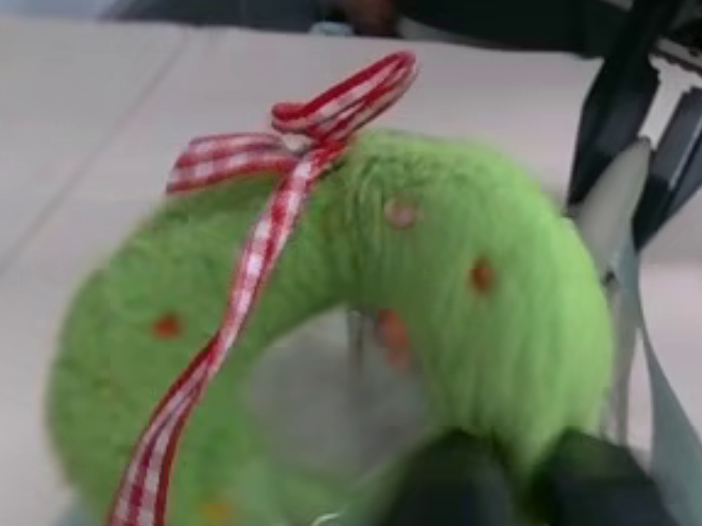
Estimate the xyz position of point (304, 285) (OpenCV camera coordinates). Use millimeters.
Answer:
(-5, 3, 114)

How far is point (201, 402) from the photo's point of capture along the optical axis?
119 mm

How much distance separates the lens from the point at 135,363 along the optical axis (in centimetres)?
12.2

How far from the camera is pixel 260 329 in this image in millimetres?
116

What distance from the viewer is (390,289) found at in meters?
0.107

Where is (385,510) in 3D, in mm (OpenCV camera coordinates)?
(3, 20, 78)

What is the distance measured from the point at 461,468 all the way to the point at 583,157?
0.172 meters

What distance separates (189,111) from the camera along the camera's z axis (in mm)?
646

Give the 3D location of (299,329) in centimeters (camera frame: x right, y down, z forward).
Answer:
(-0.6, 0.8, 12.0)

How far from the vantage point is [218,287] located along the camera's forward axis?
0.117 m

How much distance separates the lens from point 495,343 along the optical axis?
0.322 feet

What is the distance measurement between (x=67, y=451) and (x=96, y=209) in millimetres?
410

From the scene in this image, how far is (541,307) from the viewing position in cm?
9.8

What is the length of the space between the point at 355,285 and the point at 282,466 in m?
0.028

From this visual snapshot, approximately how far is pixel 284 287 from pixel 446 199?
2.2 cm

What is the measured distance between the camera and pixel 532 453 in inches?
3.79
